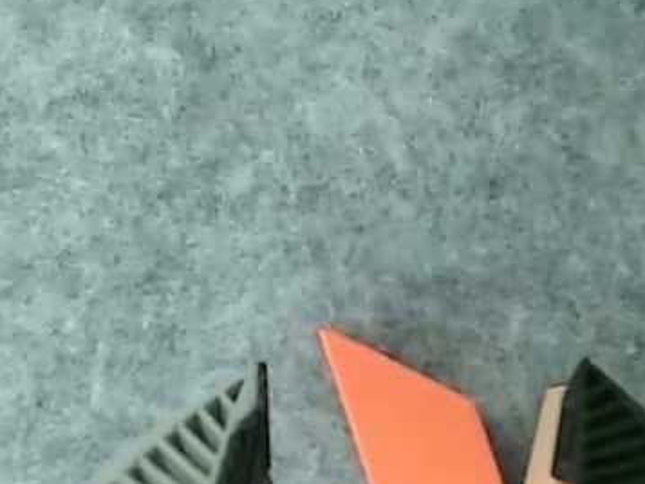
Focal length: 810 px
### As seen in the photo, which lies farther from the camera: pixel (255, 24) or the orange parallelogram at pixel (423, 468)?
pixel (255, 24)

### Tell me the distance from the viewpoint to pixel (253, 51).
7.2 inches

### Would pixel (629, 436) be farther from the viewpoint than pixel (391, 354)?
no

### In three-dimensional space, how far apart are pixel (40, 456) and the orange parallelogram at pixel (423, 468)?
3.2 inches

